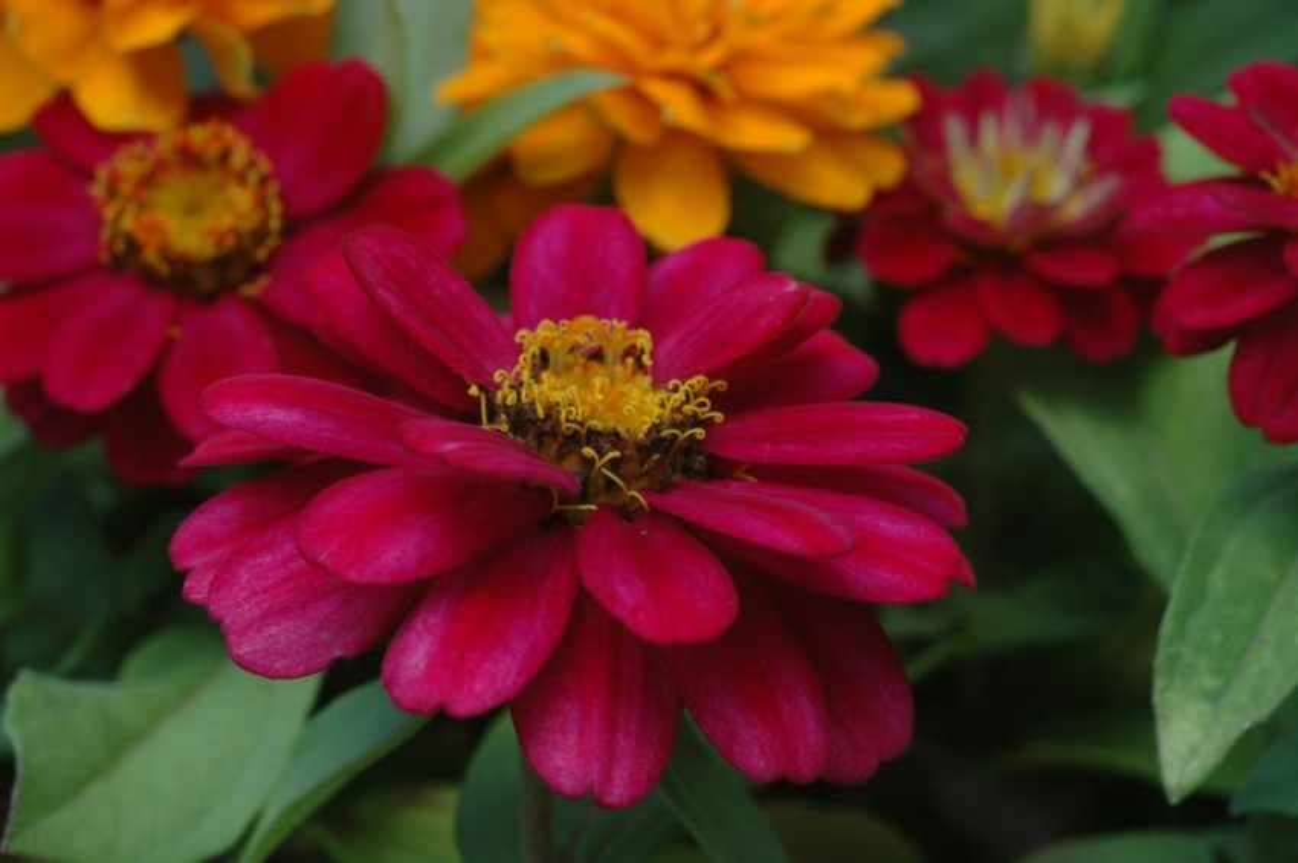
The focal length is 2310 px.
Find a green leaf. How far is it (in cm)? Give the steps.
Pixel: (1149, 443)
Opposite edges: (1039, 370), (1219, 489)
Size in pixels = sqrt((1219 - 1039)**2 + (489 - 370)**2) = 216 px
True size ~ 2.3 cm
Depth = focal length * true size / size in pixels = 2310 * 2.3 / 216 = 24.6 cm
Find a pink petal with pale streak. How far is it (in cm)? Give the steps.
Pixel: (837, 436)
Opposite edges: (703, 439), (962, 433)
Size in pixels = sqrt((962 - 703)**2 + (439 - 433)**2) = 259 px
True size ~ 2.1 cm
Depth = focal length * true size / size in pixels = 2310 * 2.1 / 259 = 18.7 cm
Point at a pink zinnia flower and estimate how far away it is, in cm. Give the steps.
Pixel: (587, 510)
Opposite edges: (202, 449), (965, 565)
Size in pixels = sqrt((965 - 202)**2 + (565 - 449)**2) = 772 px
True size ~ 6.0 cm
Depth = focal length * true size / size in pixels = 2310 * 6.0 / 772 = 18.0 cm
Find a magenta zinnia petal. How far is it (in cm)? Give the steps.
Pixel: (484, 628)
Opposite edges: (397, 704), (573, 547)
Size in pixels = sqrt((573 - 397)**2 + (704 - 547)**2) = 236 px
True size ~ 1.7 cm
Depth = focal length * true size / size in pixels = 2310 * 1.7 / 236 = 16.6 cm
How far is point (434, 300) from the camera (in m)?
0.193
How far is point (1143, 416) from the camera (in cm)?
25.5
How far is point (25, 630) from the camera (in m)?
0.262
